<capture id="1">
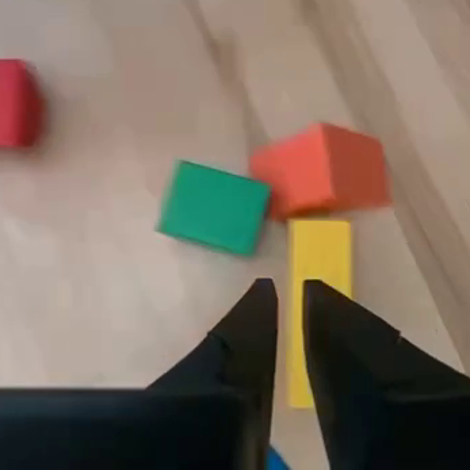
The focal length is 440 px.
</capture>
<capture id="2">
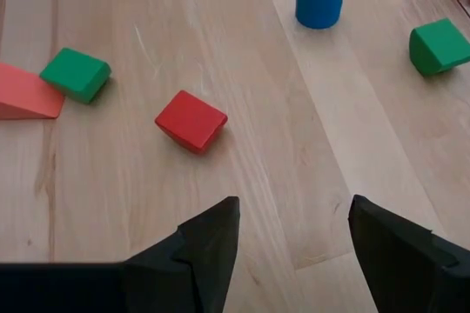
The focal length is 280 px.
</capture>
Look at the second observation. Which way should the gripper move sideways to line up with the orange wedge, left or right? left
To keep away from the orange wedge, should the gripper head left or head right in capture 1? left
